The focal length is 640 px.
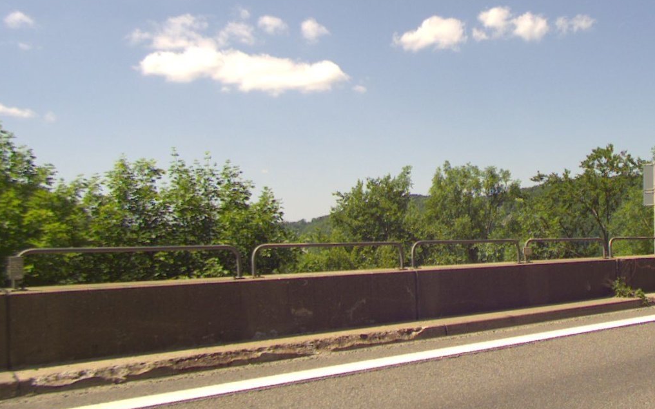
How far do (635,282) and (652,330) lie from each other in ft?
11.9

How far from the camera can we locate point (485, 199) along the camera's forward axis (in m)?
27.3

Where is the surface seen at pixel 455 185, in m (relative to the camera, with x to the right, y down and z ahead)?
(5.61, -0.82, 27.51)

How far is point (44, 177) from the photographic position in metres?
14.1

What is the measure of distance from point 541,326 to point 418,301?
6.07 feet

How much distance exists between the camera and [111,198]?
14308 mm

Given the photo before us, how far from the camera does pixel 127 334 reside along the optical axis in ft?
23.6

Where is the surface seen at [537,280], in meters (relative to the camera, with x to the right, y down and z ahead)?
(3.60, 1.25, 10.52)

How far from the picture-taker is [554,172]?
29.3m

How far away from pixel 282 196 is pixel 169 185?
2.61m

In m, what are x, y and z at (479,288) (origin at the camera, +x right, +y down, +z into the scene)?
(2.40, 1.28, 9.85)

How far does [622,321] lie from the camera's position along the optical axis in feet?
30.3

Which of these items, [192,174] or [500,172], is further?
[500,172]

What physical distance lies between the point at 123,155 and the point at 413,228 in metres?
11.4

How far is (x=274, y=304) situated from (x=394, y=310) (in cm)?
184

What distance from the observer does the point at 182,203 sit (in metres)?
14.0

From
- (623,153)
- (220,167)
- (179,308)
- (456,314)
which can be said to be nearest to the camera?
(179,308)

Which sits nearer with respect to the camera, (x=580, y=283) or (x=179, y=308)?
(x=179, y=308)

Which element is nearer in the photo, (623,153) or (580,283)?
(580,283)

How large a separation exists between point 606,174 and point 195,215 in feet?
74.5

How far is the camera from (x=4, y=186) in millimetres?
13050

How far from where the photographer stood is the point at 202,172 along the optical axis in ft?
48.6

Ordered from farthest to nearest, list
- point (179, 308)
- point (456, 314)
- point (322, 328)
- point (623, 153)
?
point (623, 153) > point (456, 314) > point (322, 328) > point (179, 308)
